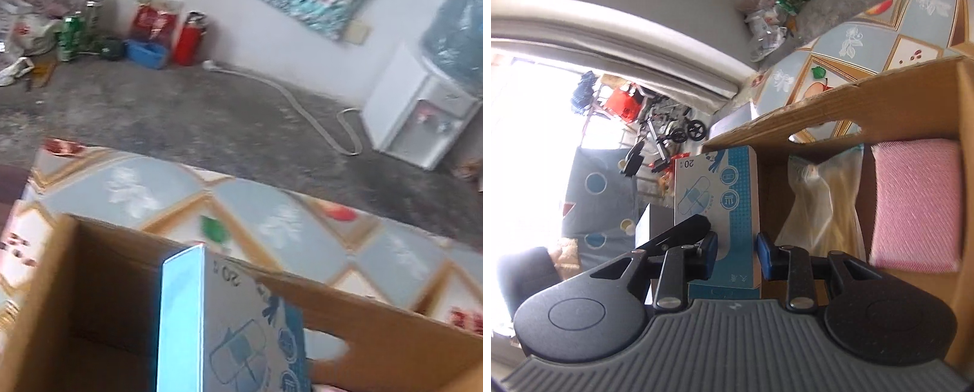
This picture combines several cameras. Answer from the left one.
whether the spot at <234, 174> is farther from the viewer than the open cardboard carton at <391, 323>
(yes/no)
Yes
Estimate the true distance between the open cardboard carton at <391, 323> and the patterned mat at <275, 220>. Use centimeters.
distance from the open cardboard carton at <391, 323> to the patterned mat at <275, 220> is roughly 21 centimeters
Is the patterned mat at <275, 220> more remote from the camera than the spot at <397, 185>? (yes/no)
No
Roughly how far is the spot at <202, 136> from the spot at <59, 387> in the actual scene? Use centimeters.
The segment joining the spot at <202, 136> and the spot at <59, 387> has a length of 113 centimeters.
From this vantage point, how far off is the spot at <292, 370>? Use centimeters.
The distance from the camera to the spot at <292, 370> comes out to 16 centimeters.
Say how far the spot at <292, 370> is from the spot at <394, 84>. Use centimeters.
The distance of the spot at <292, 370> from the spot at <394, 84> is about 161 centimeters.
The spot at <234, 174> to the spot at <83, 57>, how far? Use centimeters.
The spot at <234, 174> and the spot at <83, 57> sit about 67 centimeters from each other.
